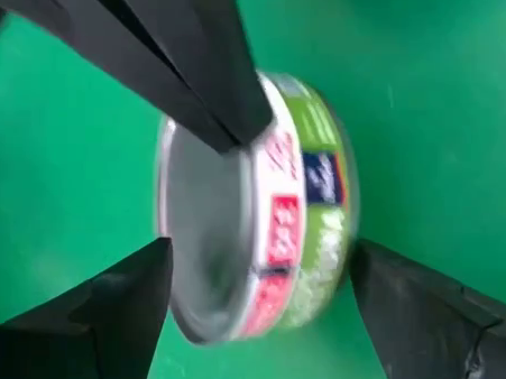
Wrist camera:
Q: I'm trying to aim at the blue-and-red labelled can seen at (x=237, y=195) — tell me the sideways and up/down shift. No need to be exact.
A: 0 in left, then 1 in up
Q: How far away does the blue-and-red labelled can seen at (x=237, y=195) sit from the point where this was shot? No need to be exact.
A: 4 in
